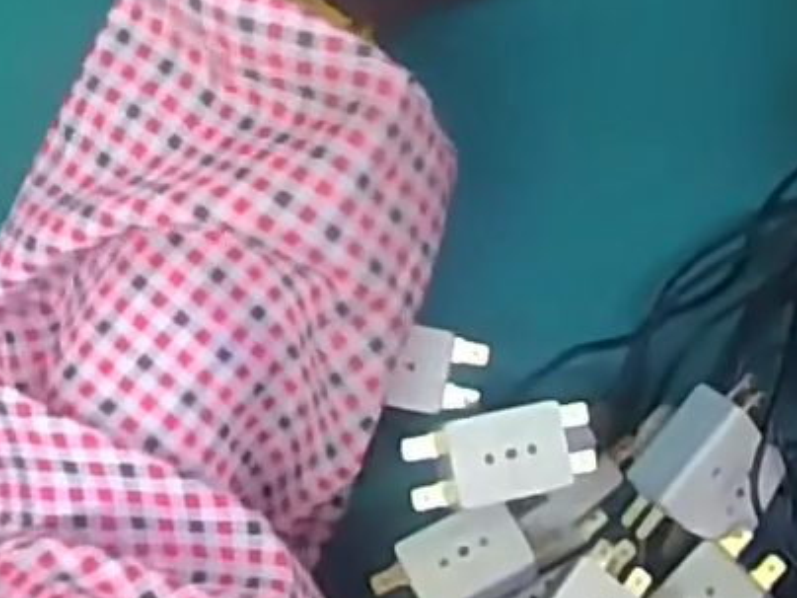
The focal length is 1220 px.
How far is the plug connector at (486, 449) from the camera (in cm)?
37.3
